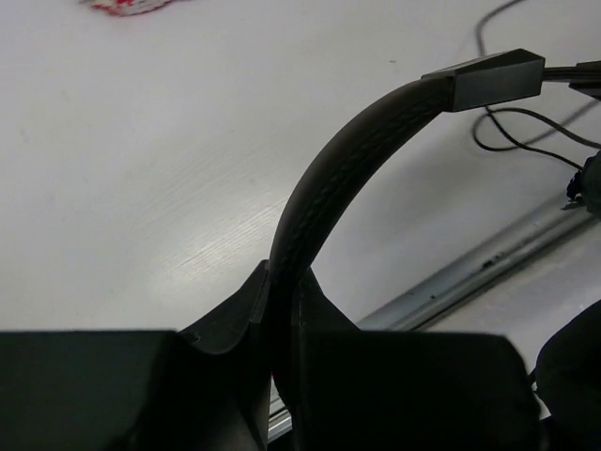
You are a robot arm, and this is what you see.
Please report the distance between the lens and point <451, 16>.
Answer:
36.7 centimeters.
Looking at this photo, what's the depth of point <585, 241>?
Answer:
36.3 centimeters.
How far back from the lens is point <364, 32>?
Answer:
37.3 centimeters.
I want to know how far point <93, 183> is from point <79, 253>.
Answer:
7.9 centimeters.
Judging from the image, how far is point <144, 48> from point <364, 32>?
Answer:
23.3 centimeters.
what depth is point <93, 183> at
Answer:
40.1 centimeters.
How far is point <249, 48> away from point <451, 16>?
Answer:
20.7 centimeters.
